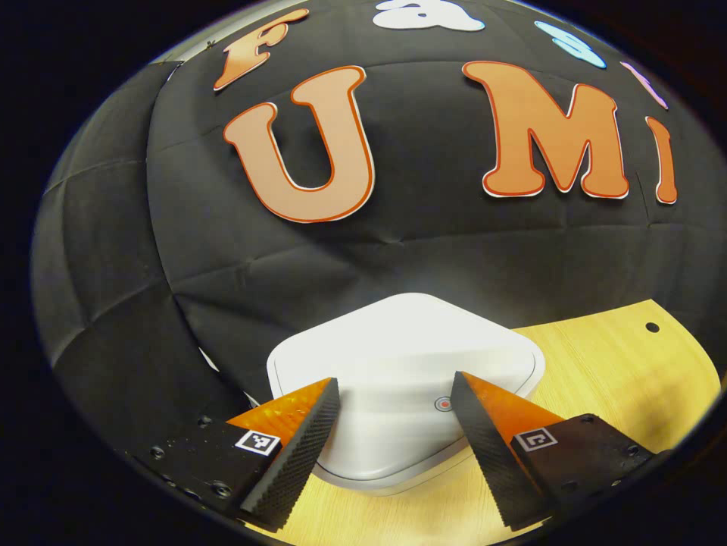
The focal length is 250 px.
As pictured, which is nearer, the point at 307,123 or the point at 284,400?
the point at 284,400

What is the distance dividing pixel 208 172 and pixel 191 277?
11.34 inches

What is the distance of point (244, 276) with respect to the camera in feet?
1.703

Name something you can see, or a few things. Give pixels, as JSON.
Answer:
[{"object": "white desktop bin", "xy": [403, 394]}, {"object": "wooden table", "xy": [619, 364]}]

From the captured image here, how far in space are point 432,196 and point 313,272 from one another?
0.981ft

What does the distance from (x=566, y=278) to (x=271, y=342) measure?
790mm

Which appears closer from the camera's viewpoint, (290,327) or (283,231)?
(283,231)

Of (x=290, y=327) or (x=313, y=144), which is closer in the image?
(x=313, y=144)

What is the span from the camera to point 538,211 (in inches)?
13.71

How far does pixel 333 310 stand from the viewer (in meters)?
0.578

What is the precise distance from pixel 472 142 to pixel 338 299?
45.6cm

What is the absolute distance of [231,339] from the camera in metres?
0.609

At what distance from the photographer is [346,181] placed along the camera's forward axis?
0.380 m

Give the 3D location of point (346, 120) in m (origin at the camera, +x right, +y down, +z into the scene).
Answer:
(-0.034, -0.268, 0.308)

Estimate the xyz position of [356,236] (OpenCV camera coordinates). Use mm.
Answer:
(-14, -78, 451)

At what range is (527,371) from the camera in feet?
0.514

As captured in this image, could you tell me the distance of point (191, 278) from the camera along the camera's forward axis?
1.665 ft

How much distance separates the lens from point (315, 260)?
19.72 inches
